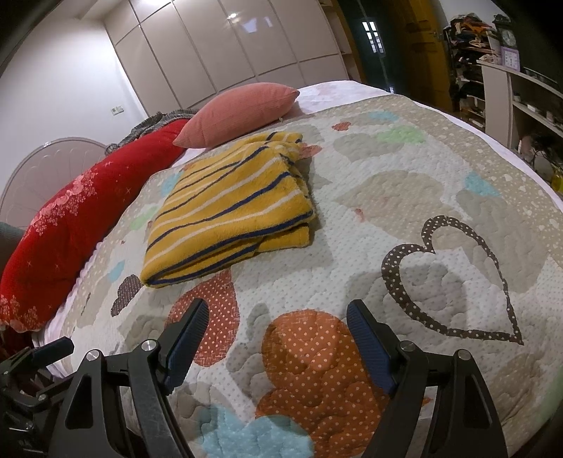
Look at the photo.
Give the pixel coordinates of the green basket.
Green basket not found

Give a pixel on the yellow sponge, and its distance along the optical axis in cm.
No yellow sponge in view

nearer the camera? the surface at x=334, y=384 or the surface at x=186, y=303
The surface at x=334, y=384

